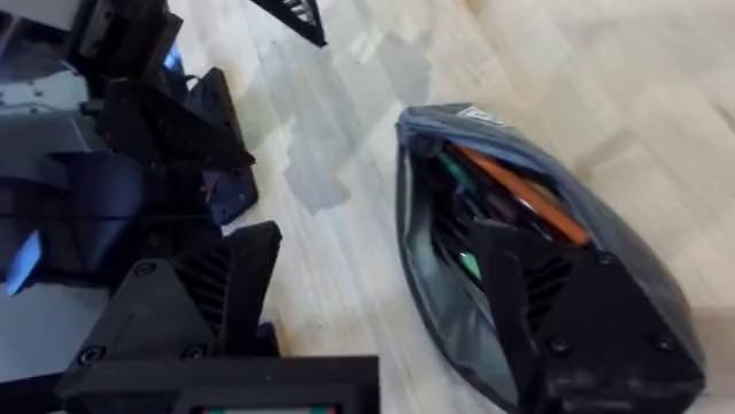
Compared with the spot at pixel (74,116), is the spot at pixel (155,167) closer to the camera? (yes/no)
Yes.
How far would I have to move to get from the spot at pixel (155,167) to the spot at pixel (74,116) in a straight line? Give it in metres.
A straight line from the spot at pixel (155,167) to the spot at pixel (74,116) would be 0.152 metres long.
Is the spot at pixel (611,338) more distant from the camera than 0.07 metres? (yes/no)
Yes.
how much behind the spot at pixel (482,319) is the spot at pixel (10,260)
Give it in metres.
In this image, the spot at pixel (10,260) is behind the spot at pixel (482,319) by roughly 0.992 metres.
